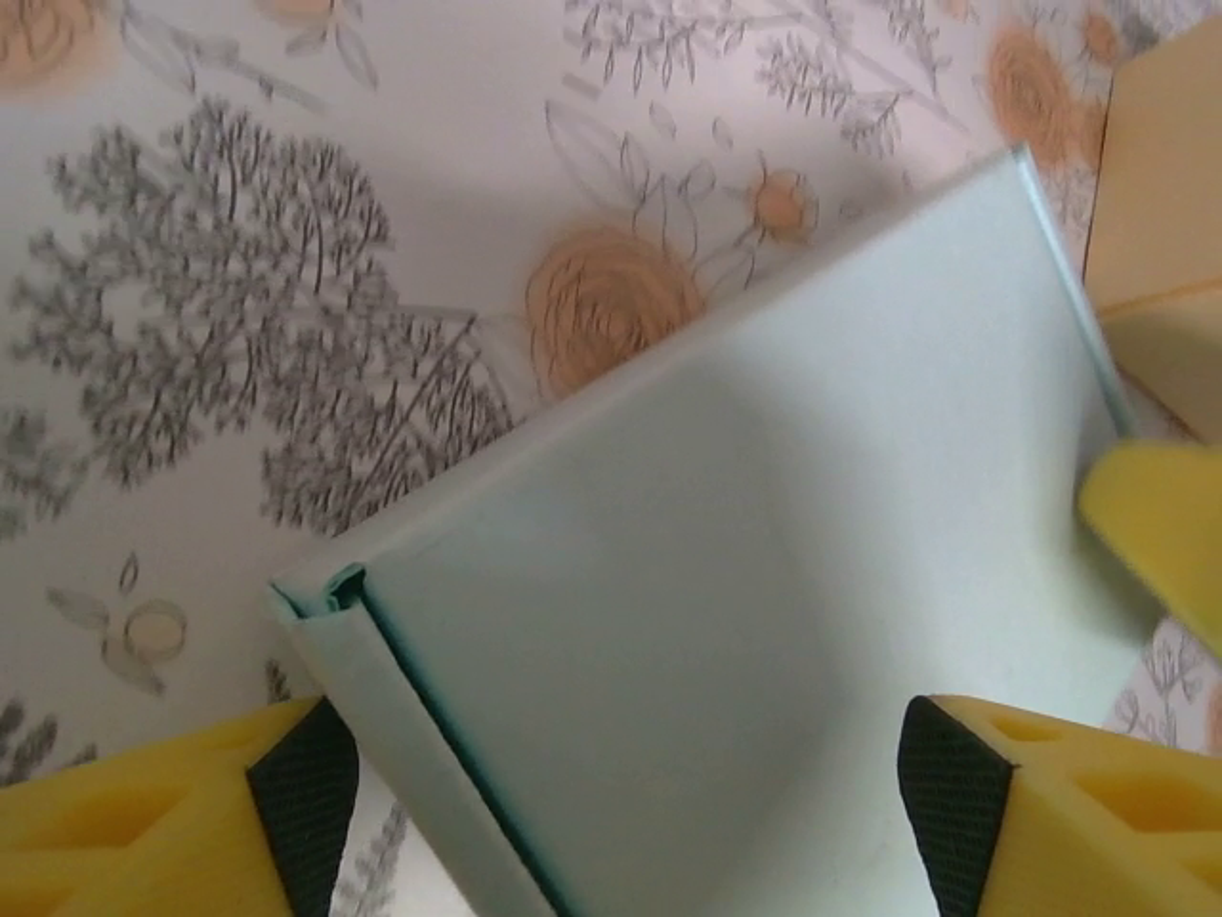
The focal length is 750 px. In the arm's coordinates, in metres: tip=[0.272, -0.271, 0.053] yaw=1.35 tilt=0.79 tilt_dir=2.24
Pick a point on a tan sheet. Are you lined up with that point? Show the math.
Tan sheet: at (1165, 191)
Going straight down, the gripper lands at: (631, 731)
Gap right in the image ≈ 0.194 m
Gap up in the image ≈ 0.127 m
Image right, in the arm's axes = (cos(yaw), sin(yaw)) = (cos(1.35), sin(1.35)) = (0.219, 0.976)
Image up, in the arm's axes = (-sin(yaw), cos(yaw)) = (-0.976, 0.219)
Move = gap right × image right + gap up × image up = 0.194 × (0.219, 0.976) + 0.127 × (-0.976, 0.219) = (-0.081, 0.217) m
New position = tip + move = (0.272, -0.271) + (-0.081, 0.217) = (0.191, -0.054) m
Length of the move = √((-0.081)² + 0.217²) = 0.232 m
Lined up (within 0.02 m)? 0.232 ≥ 0.02, so no
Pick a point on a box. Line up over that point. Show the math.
Box: at (766, 574)
Going straight down, the gripper lands at: (631, 731)
Gap right in the image ≈ 0.020 m
Gap up in the image ≈ 0.020 m
Image right, in the arm's axes = (cos(yaw), sin(yaw)) = (cos(1.35), sin(1.35)) = (0.219, 0.976)
Image up, in the arm's axes = (-sin(yaw), cos(yaw)) = (-0.976, 0.219)
Move = gap right × image right + gap up × image up = 0.020 × (0.219, 0.976) + 0.020 × (-0.976, 0.219) = (-0.015, 0.024) m
New position = tip + move = (0.272, -0.271) + (-0.015, 0.024) = (0.257, -0.247) m
Length of the move = √((-0.015)² + 0.024²) = 0.028 m
Lined up to begin with (within 0.02 m)? 0.028 ≥ 0.02, so no
